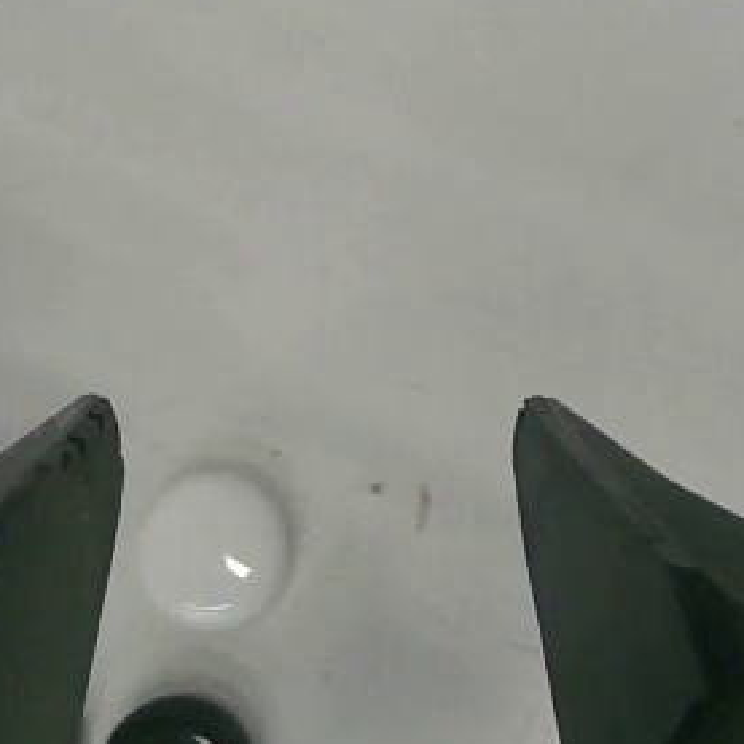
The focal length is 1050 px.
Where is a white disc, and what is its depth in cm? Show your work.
Position in the image: (213, 543)
Opposite edges: (214, 474), (214, 627)
Span in pixels = 627 − 474 = 153 px
True span ≈ 4.7 cm
Distance = focal length × true span / span in pixels = 1050 × 4.7 / 153 = 32.3 cm
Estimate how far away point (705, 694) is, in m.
0.08
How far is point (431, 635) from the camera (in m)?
0.33
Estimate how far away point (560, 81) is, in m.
0.38
